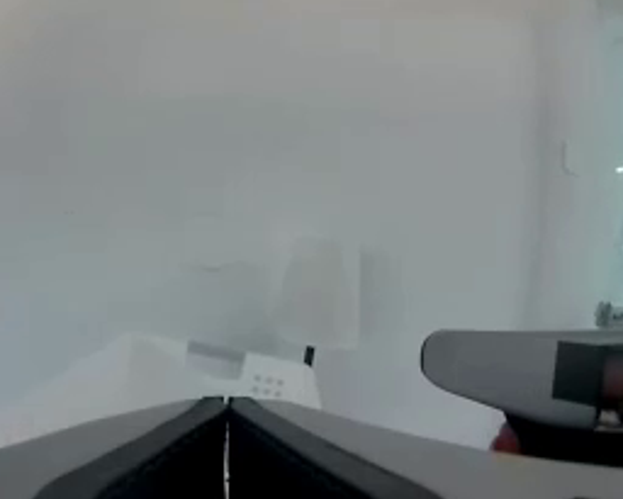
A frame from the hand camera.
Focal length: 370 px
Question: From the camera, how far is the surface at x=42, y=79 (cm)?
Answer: Depth: 51.2 cm.

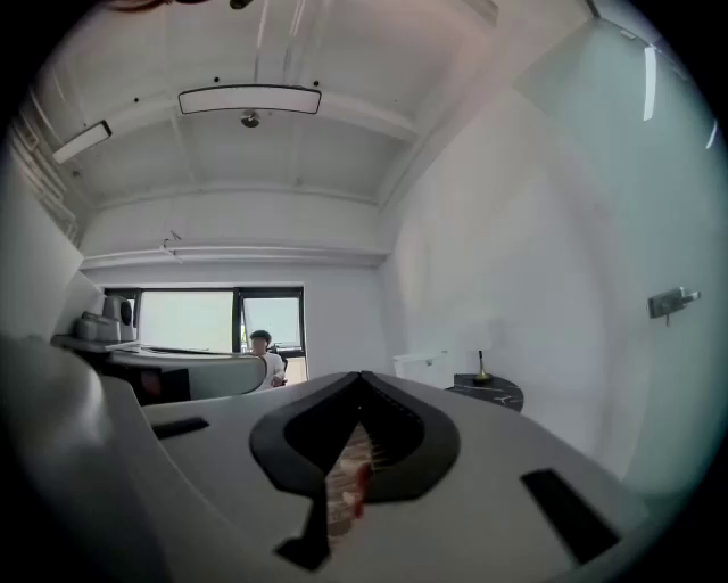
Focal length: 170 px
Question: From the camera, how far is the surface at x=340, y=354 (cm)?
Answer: Depth: 202.7 cm.

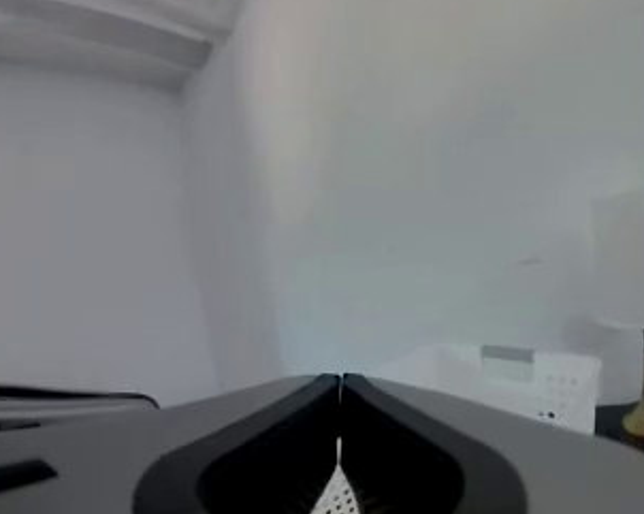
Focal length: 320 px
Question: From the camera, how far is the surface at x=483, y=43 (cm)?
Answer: Depth: 49.1 cm.

